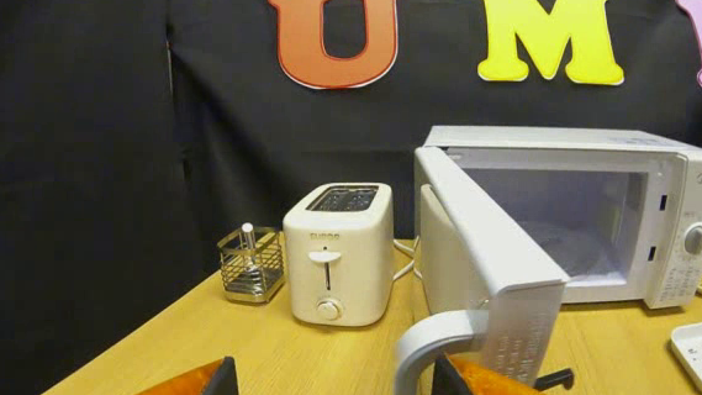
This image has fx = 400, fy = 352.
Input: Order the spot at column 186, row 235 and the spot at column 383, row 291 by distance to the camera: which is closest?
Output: the spot at column 383, row 291
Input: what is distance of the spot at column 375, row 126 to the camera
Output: 80.0 centimetres
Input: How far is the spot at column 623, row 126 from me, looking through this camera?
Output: 69.3 centimetres
